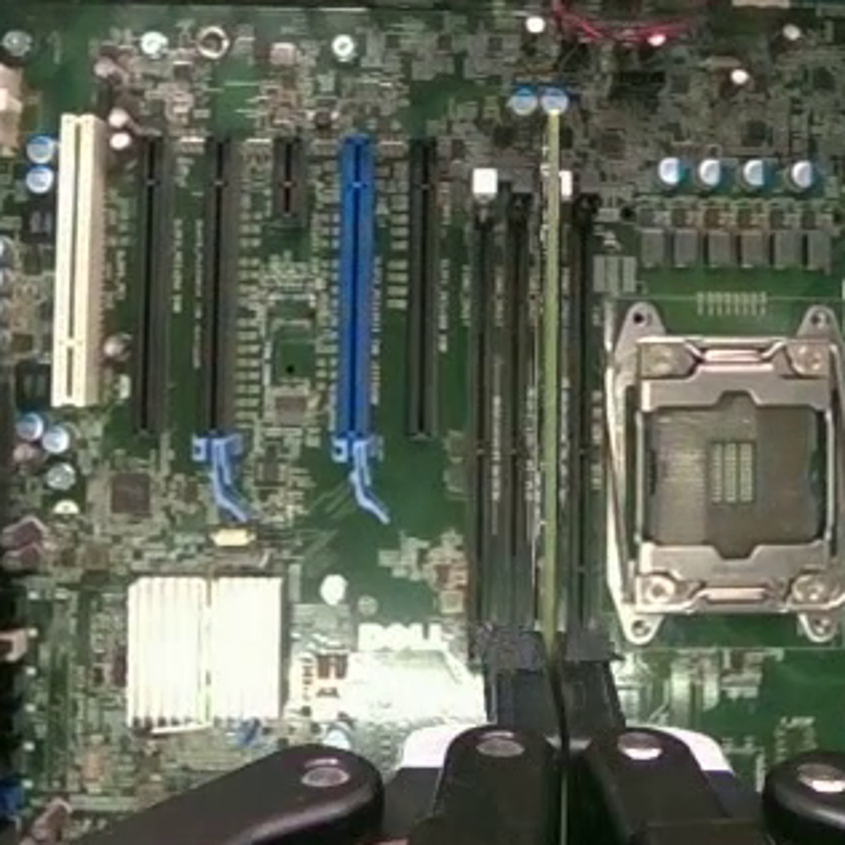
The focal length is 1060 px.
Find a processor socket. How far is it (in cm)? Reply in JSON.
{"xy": [739, 512], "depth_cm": 32.1}
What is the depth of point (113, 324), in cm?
31.9
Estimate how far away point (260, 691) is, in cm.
30.8
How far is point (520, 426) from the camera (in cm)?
32.1
